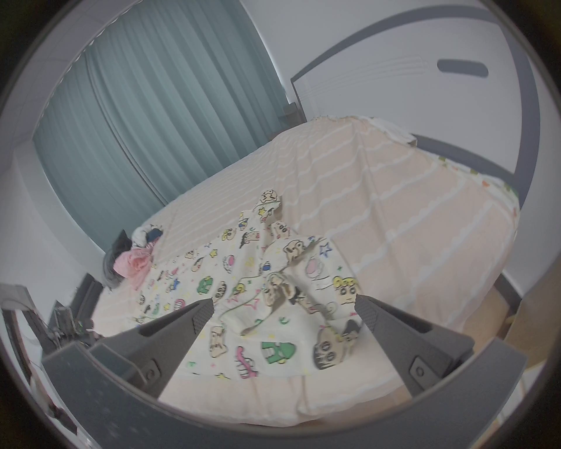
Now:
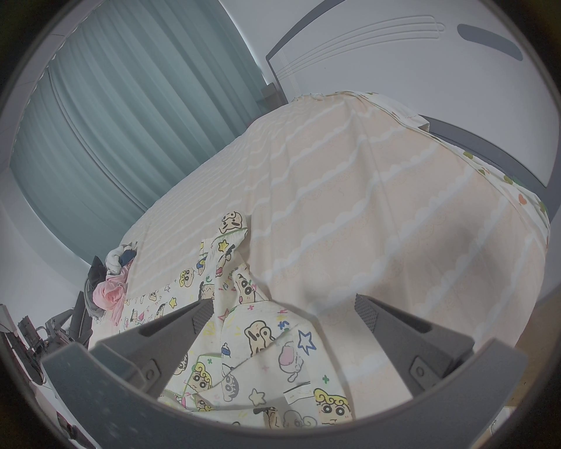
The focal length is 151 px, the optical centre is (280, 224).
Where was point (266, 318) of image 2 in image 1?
[299, 238]
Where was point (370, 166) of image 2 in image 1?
[363, 163]
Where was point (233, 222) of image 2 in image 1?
[271, 196]
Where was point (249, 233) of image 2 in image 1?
[281, 205]
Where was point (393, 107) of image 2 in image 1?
[386, 127]
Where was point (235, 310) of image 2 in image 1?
[274, 242]
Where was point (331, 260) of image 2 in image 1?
[338, 211]
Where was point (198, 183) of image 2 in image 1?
[226, 180]
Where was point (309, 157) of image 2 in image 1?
[325, 158]
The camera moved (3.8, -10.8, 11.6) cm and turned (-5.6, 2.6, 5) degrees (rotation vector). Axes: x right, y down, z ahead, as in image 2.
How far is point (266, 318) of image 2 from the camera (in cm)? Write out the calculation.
Same point in image 1: (299, 238)
Lens distortion: too large to triangulate
Estimated depth ≈ 15.2 cm
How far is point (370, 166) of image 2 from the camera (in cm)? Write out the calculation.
Same point in image 1: (363, 163)
Lens distortion: too large to triangulate
Estimated depth ≈ 19.4 cm
